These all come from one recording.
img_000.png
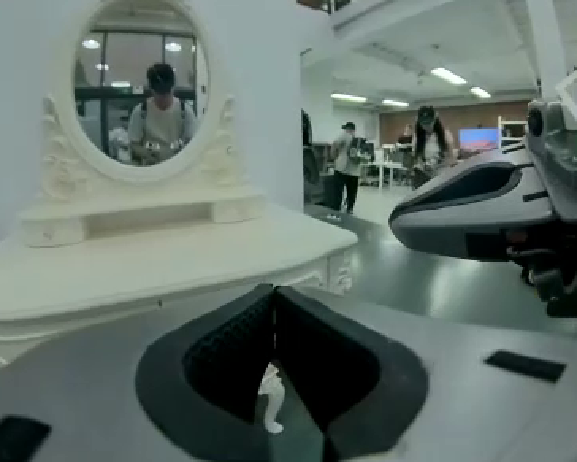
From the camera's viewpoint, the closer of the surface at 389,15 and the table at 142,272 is the table at 142,272.
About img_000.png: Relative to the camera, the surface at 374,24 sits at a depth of 208.8 centimeters.
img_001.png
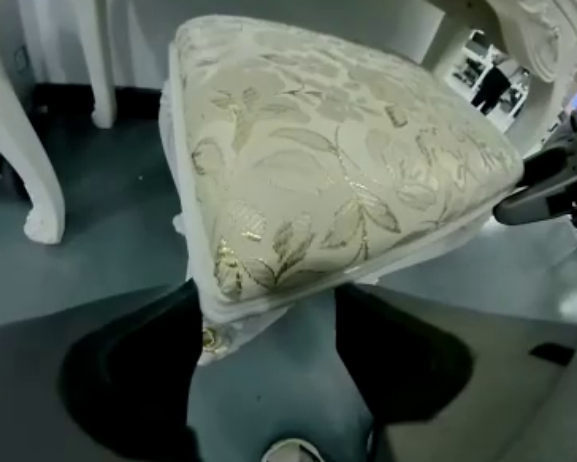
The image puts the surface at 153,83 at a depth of 51.7 centimeters.
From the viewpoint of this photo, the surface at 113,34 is 36.9 centimeters away.
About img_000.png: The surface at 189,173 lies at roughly 72.8 centimeters from the camera.
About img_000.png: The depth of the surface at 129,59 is 53.3 centimeters.
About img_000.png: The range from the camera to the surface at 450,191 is 14.3 centimeters.
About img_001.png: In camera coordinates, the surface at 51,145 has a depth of 44.7 centimeters.
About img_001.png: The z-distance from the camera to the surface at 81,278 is 38.3 centimeters.
